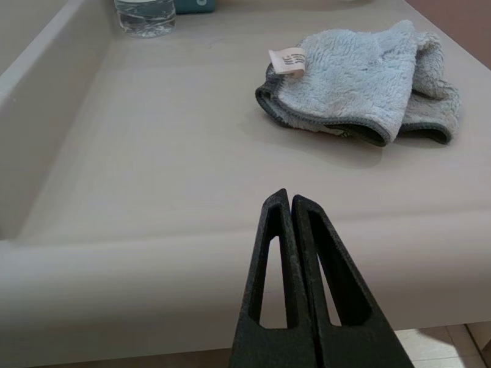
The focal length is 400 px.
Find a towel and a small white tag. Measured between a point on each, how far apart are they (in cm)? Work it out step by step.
Towel: at (370, 93), depth ≈ 26.0 cm
Small white tag: at (286, 58), depth ≈ 26.5 cm
Difference in the image plane ≈ 6.1 cm
Depth difference = 26.5 - 26.0 = 0.5 cm
Straight-line distance = √(difference in the image plane² + depth difference²) = √(6.1² + 0.5²) = 6.1 cm
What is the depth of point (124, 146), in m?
0.282
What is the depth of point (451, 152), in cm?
27.4
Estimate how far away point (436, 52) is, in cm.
30.1
